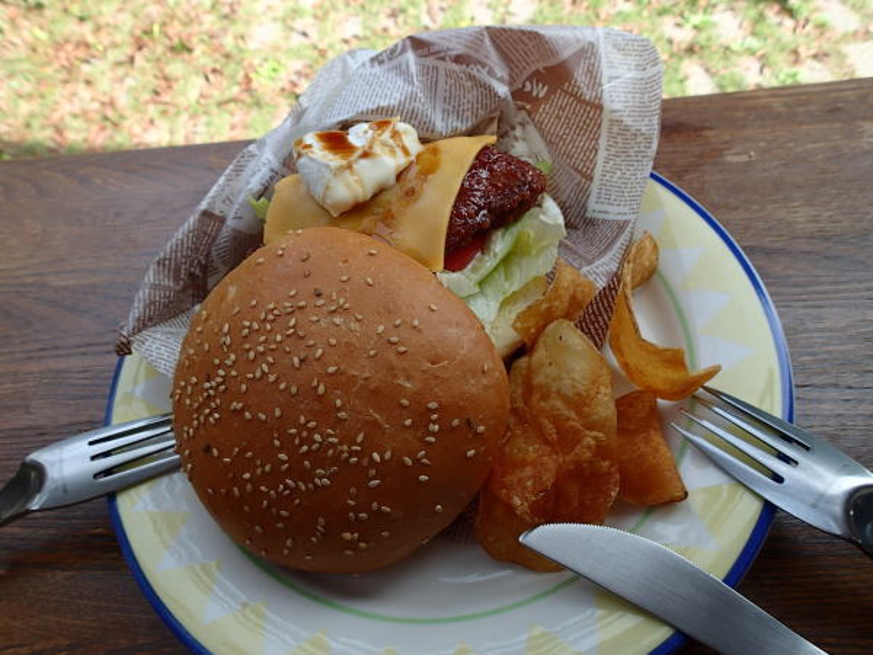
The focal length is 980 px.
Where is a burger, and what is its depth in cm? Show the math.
Pixel: (364, 347)
Edges: (264, 556), (469, 137)
Size in the image = √((469 - 264)² + (556 - 137)²) = 466 px
True size ≈ 14.9 cm
Depth = focal length × true size / size in the image = 980 × 14.9 / 466 = 31.3 cm
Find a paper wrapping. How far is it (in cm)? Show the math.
Pixel: (441, 101)
Edges: (153, 262), (659, 79)
Size in the image = √((659 - 153)² + (262 - 79)²) = 538 px
True size ≈ 21.5 cm
Depth = focal length × true size / size in the image = 980 × 21.5 / 538 = 39.2 cm
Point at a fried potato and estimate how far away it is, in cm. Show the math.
Pixel: (553, 446)
Edges: (521, 562), (582, 335)
Size in the image = √((582 - 521)² + (562 - 335)²) = 235 px
True size ≈ 7.6 cm
Depth = focal length × true size / size in the image = 980 × 7.6 / 235 = 31.7 cm
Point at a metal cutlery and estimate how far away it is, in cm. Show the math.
Pixel: (790, 467)
Edges: (681, 409), (872, 521)
Size in the image = √((872 - 681)² + (521 - 409)²) = 221 px
True size ≈ 6.9 cm
Depth = focal length × true size / size in the image = 980 × 6.9 / 221 = 30.6 cm
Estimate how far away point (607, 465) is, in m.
0.31
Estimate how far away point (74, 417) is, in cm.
38.2
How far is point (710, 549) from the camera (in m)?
0.31
